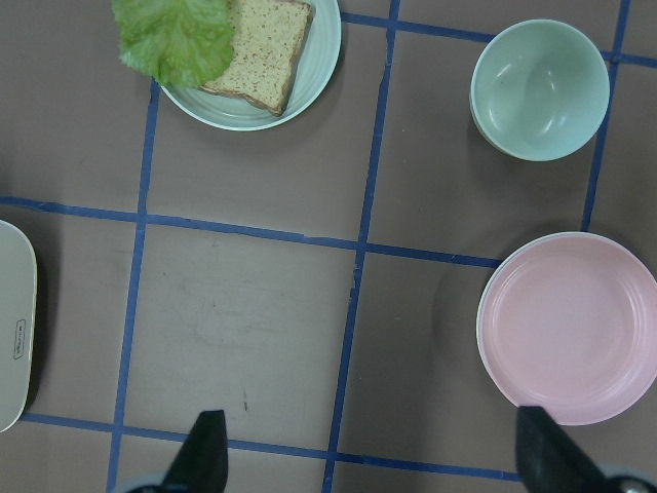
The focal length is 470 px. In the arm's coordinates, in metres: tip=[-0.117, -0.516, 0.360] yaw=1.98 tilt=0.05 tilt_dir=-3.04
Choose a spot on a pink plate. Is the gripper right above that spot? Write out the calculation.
Pink plate: pixel (567, 317)
Where the gripper would land: (338, 280)
Error right in the picture ≈ 0.253 m
Error up in the picture ≈ -0.044 m
Picture right, in the arm's axes = (cos(yaw), sin(yaw)) = (cos(1.98), sin(1.98)) = (-0.398, 0.917)
Picture up, in the arm's axes = (-sin(yaw), cos(yaw)) = (-0.917, -0.398)
Move = error right × picture right + error up × picture up = 0.253 × (-0.398, 0.917) + (-0.044) × (-0.917, -0.398) = (-0.060, 0.250) m
Goal = tip + move = (-0.117, -0.516) + (-0.060, 0.250) = (-0.177, -0.266) m
Length of the move = √((-0.060)² + 0.250²) = 0.257 m
Lined up (within 0.02 m)? 0.257 ≥ 0.02, so no
